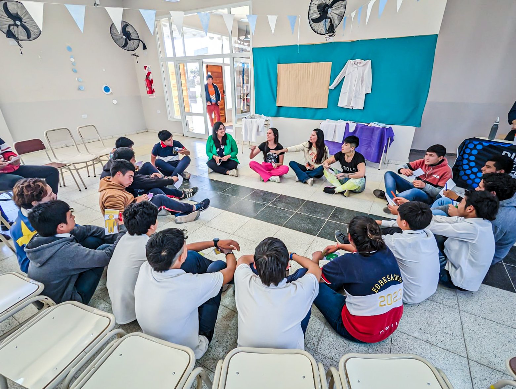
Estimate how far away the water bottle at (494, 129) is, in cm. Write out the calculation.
Opposite edges: (498, 116), (490, 140)
True size ≈ 33.5 cm
Size in the image = √((498 − 490)² + (140 − 116)²) = 25 px
Focal length ≈ 240 px
Depth = focal length × true size / size in the image = 240 × 33.5 / 25 = 321.6 cm
